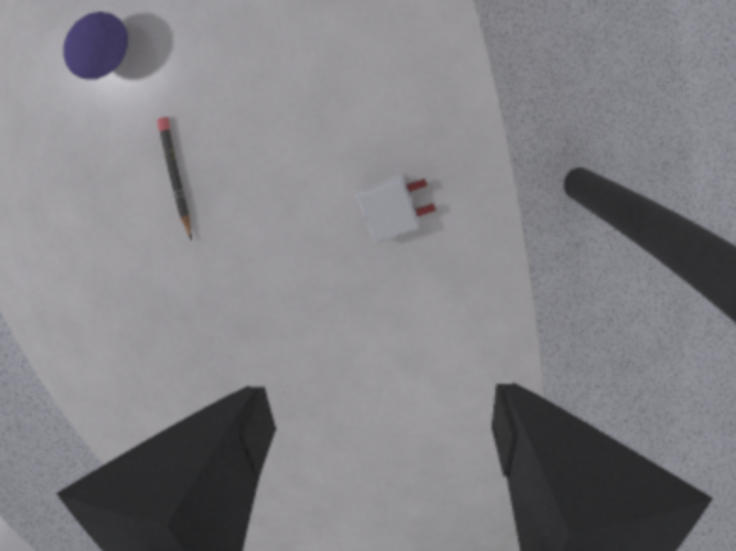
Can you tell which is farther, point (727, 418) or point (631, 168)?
point (727, 418)

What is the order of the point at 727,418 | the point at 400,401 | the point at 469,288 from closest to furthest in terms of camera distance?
the point at 469,288 < the point at 400,401 < the point at 727,418

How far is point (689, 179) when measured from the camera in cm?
89.4

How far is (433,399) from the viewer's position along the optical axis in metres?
0.425

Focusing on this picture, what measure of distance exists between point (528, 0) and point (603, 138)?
1.303 ft

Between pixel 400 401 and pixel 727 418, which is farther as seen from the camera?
pixel 727 418

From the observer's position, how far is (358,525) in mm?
542

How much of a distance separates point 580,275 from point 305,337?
0.921 m

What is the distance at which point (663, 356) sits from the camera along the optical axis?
1.138 m

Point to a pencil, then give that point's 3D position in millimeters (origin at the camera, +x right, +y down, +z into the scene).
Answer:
(174, 173), at (-175, -90, 336)

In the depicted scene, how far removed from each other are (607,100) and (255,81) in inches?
36.11

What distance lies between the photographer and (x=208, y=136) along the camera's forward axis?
13.02 inches

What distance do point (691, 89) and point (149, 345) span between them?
131.3 cm

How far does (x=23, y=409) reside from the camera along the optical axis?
156.9cm

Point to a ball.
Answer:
(95, 46)

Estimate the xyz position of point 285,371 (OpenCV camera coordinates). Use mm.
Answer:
(-89, 101, 425)

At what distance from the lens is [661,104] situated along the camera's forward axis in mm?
826

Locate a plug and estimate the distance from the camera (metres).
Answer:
[392, 207], 0.323 metres

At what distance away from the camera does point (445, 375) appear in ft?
1.348

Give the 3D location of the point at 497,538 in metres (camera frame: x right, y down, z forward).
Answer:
(0.196, 0.425, 0.545)
